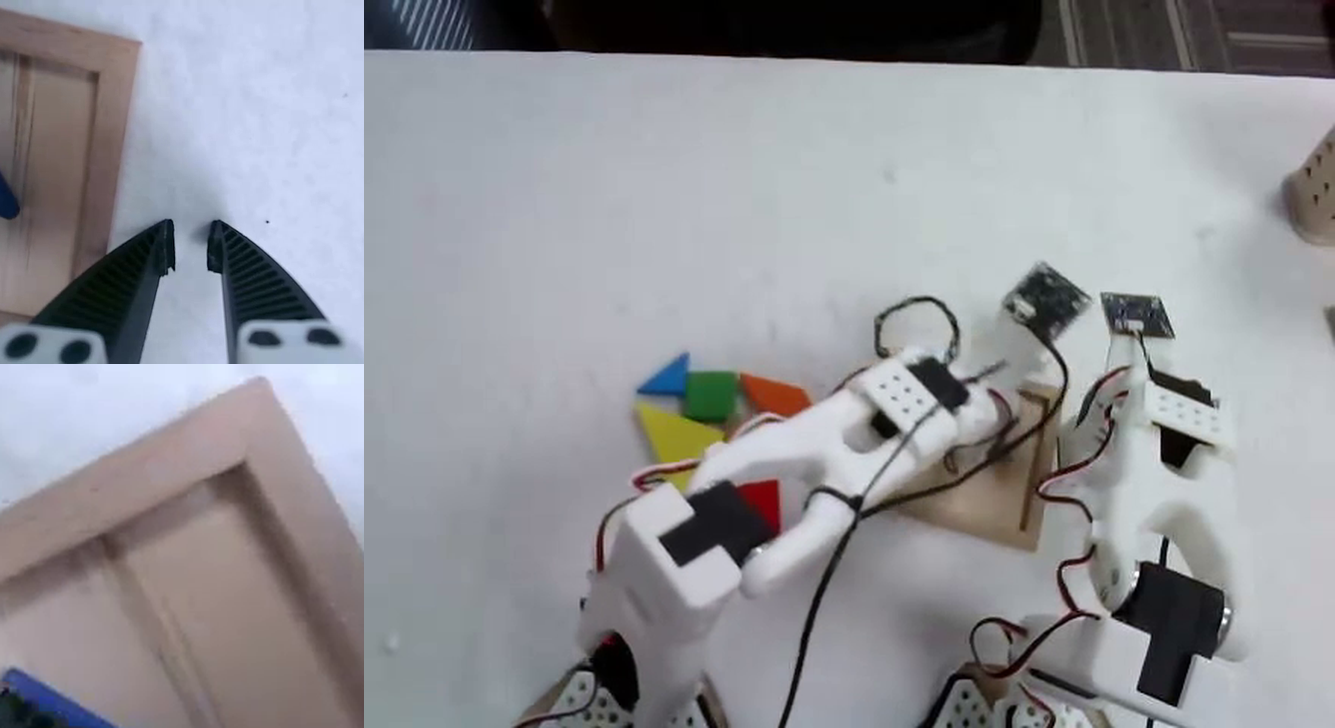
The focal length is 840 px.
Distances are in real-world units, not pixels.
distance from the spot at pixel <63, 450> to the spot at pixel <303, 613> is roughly 0.048 m
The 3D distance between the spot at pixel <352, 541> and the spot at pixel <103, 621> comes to 0.042 m.
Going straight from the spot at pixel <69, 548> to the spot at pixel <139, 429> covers 0.022 m.
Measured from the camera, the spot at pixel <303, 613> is 0.144 m away.
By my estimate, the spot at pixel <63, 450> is 0.135 m from the camera.
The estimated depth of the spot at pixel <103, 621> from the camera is 0.139 m.
